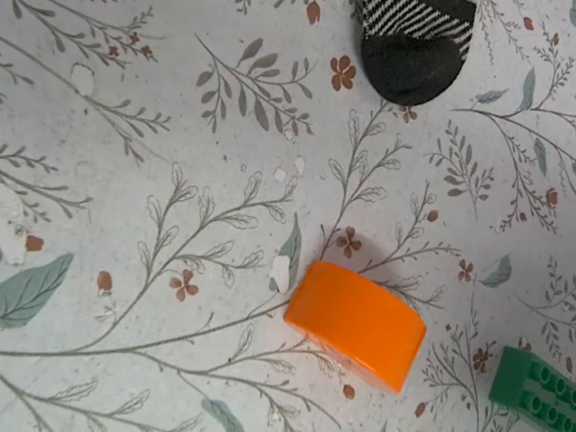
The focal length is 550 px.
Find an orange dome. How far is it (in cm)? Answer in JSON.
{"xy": [356, 324], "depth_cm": 23.3}
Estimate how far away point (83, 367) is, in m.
0.211
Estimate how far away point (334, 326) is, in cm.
23.5
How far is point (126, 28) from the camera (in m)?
0.222
